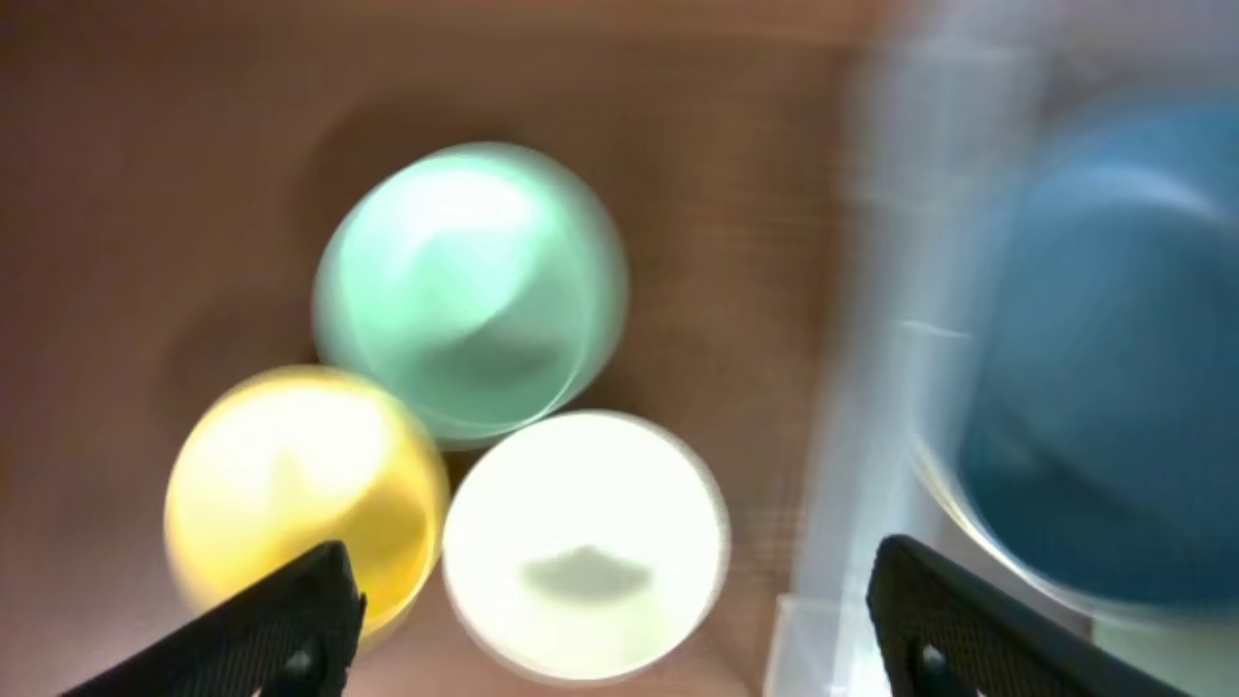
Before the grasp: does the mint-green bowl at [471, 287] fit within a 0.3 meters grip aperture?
Yes.

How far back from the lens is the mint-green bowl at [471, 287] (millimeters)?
317 millimeters or so.

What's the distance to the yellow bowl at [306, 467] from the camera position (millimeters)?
The depth is 320 millimeters.

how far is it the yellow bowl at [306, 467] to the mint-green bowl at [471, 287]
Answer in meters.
Estimated: 0.125 meters.

